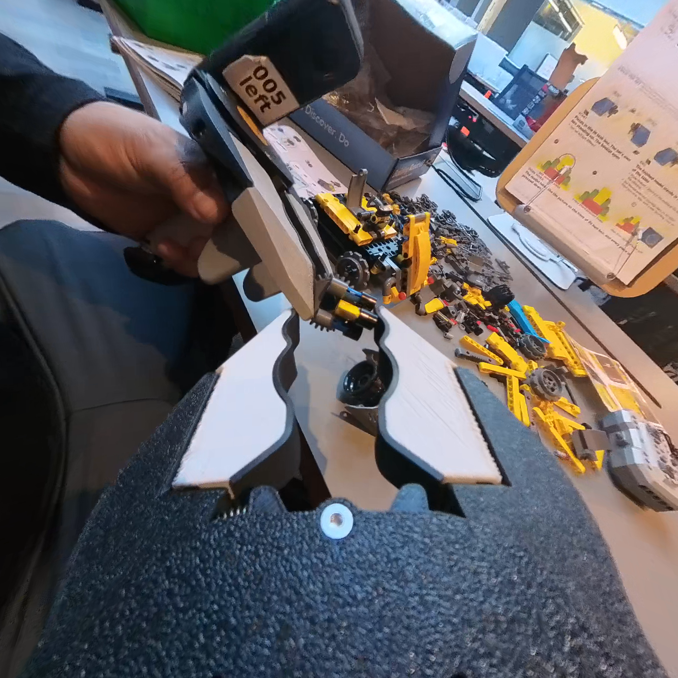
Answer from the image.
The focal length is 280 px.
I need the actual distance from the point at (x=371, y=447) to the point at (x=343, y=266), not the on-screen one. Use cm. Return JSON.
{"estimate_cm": 16.8}
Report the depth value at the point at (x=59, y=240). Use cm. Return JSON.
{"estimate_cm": 29.2}
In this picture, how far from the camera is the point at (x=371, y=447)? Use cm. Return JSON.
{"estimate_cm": 20.7}
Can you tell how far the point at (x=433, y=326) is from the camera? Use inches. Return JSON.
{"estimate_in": 12.8}
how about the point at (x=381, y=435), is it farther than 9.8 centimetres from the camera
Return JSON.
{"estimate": false}
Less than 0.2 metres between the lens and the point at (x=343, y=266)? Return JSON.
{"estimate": false}
